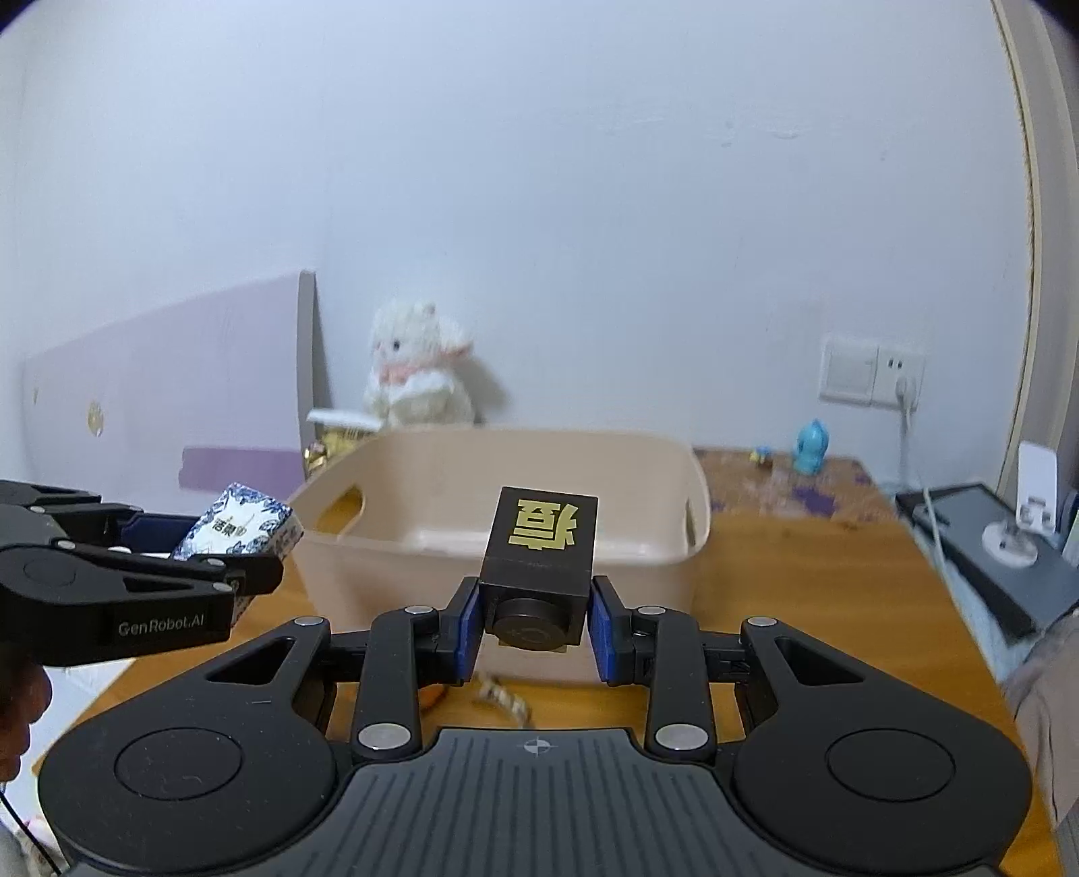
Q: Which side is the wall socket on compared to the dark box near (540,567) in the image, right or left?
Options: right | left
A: right
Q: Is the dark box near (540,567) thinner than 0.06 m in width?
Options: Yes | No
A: Yes
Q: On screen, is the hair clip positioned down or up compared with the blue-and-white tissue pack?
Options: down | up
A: down
